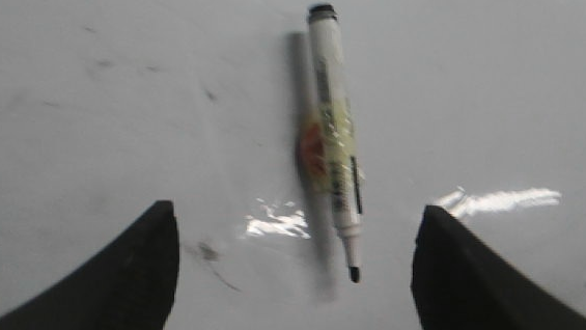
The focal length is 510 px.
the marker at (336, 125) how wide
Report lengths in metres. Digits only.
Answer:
0.016
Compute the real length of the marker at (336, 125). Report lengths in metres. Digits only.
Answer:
0.138
